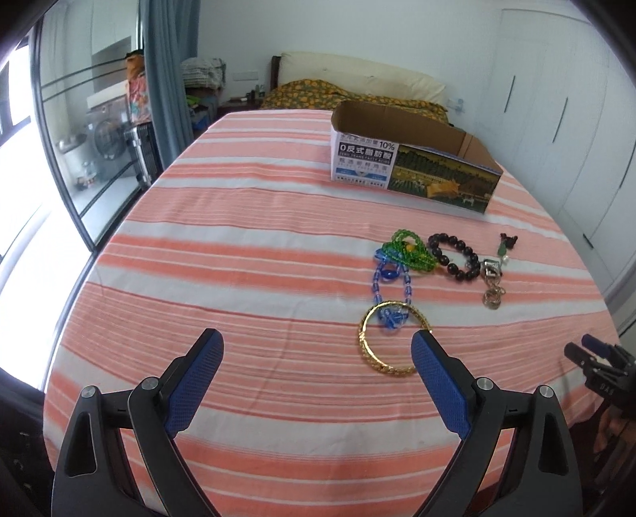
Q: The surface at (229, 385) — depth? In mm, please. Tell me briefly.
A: About 154mm from the camera.
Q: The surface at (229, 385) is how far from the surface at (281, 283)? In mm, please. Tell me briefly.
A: About 103mm apart.
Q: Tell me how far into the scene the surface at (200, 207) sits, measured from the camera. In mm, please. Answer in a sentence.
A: It's roughly 297mm from the lens.
